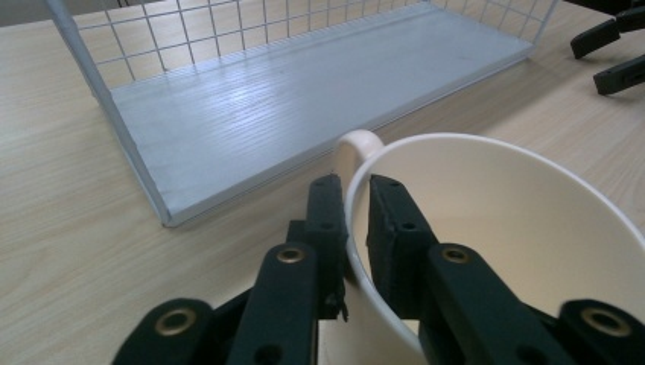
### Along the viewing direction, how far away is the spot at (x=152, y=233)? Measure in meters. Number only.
0.191

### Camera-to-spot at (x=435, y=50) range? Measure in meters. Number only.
0.333

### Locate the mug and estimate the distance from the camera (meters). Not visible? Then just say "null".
(x=502, y=251), 0.156 m

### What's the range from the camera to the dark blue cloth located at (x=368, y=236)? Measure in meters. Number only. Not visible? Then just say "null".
null

